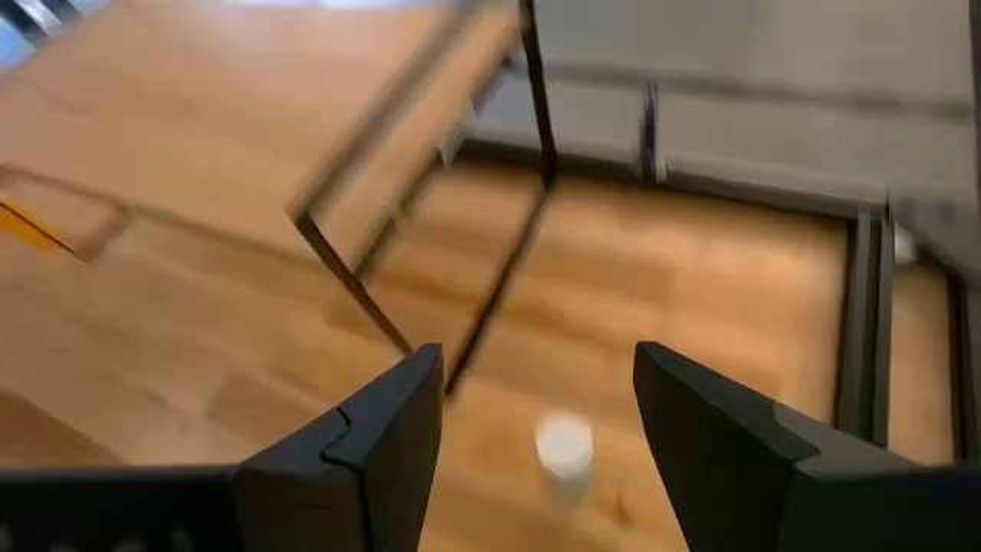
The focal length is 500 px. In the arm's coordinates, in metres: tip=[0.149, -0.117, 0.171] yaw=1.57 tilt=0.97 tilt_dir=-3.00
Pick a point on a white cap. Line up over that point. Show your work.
White cap: pixel (563, 437)
Going straight down, the gripper lands at: (591, 510)
Offset right in the image ≈ -0.008 m
Offset up in the image ≈ 0.022 m
Image right, in the arm's axes = (cos(yaw), sin(yaw)) = (cos(1.57), sin(1.57)) = (0.001, 1.000)
Image up, in the arm's axes = (-sin(yaw), cos(yaw)) = (-1.000, 0.001)
Move = offset right × image right + offset up × image up = -0.008 × (0.001, 1.000) + 0.022 × (-1.000, 0.001) = (-0.022, -0.008) m
Goal = tip + move = (0.149, -0.117) + (-0.022, -0.008) = (0.127, -0.125) m
Length of the move = √((-0.022)² + (-0.008)²) = 0.023 m
Lined up already (within 0.02 m)? 0.023 ≥ 0.02, so no
